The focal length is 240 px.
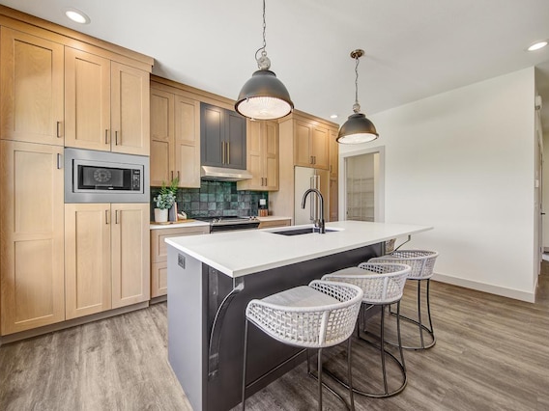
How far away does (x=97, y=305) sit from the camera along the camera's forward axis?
2.27m

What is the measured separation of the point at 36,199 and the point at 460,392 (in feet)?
11.1

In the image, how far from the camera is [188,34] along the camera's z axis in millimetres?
2193

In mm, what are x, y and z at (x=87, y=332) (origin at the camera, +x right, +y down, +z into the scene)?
(-1671, 1133, 2128)

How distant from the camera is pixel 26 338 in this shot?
2.01 metres

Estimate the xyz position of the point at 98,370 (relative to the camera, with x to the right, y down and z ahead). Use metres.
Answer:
(-1.21, 1.13, 1.64)

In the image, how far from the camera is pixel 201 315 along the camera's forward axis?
1.23 m

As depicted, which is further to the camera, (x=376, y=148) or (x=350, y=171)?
(x=350, y=171)

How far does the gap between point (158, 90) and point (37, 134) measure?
1384 mm

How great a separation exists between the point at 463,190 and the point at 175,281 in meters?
3.68

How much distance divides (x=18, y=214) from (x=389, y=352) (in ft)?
10.2

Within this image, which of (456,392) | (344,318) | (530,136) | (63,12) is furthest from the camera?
(530,136)

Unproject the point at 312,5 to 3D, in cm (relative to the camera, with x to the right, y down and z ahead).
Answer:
(29, -154, 188)

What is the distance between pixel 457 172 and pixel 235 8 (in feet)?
10.9

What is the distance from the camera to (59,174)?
2084mm

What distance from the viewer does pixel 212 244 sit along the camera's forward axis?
143 cm

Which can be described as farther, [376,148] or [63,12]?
[376,148]

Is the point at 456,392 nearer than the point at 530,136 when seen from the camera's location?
Yes

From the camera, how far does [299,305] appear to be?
48.7 inches

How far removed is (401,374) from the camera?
166 cm

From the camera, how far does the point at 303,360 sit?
176cm

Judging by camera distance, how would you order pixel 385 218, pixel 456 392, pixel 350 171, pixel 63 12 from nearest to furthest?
pixel 456 392 → pixel 63 12 → pixel 385 218 → pixel 350 171

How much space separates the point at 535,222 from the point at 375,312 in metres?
2.37
